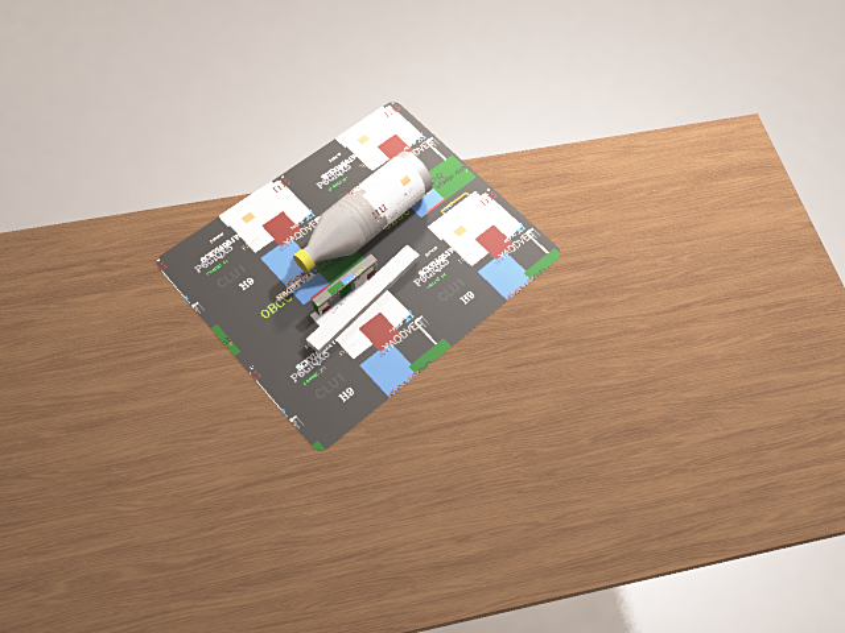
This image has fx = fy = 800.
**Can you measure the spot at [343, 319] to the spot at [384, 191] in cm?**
18.6 cm

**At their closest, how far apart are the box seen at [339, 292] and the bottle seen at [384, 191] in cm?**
1.8 cm

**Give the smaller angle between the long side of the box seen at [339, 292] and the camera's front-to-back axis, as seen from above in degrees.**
43°

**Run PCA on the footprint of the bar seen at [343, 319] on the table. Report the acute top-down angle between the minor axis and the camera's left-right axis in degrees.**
38°

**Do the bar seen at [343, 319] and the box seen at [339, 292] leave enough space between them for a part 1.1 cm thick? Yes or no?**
no

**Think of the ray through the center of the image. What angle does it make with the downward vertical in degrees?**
26°

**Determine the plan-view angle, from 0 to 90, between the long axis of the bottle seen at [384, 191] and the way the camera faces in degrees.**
41°

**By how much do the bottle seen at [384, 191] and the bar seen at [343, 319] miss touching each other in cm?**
3.9 cm

